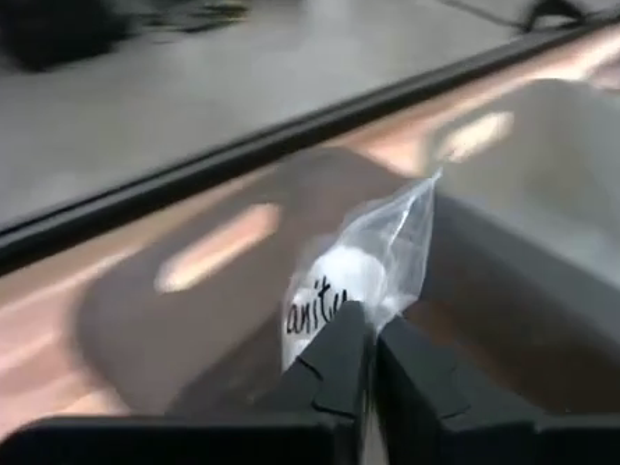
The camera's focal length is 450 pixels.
The depth of the surface at 581,180 is 288 mm.
The camera depth at the surface at 261,74 is 2268 mm.
The surface at 486,63 is more remote from the camera than the surface at 474,394 by 377 mm.
Of the two, the surface at 383,43 and the surface at 583,187, the farther is the surface at 383,43.
Measured from the camera, the surface at 445,169 is 246 mm away.
